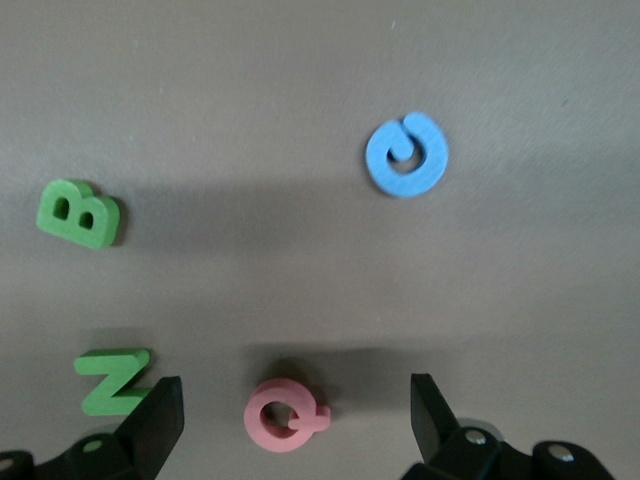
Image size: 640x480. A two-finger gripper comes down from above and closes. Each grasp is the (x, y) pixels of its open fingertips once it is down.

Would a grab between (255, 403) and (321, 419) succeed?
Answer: No

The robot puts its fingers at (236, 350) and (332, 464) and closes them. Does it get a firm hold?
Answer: Yes

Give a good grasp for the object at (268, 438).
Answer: [[226, 392], [351, 430]]

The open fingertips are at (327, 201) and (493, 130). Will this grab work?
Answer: Yes

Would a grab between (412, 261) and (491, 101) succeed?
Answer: No

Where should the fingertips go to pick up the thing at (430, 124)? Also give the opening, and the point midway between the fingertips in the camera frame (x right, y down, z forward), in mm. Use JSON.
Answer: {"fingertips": [[378, 98], [432, 215]], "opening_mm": 53, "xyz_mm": [34, -34, 158]}

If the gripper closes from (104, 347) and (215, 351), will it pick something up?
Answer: No

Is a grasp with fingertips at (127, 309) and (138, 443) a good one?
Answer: Yes

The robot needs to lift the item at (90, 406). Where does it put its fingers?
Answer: [[64, 378], [171, 378]]

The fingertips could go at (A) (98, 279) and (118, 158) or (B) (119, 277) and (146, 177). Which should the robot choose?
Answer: A

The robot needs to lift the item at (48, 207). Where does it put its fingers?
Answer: [[72, 260], [96, 160]]

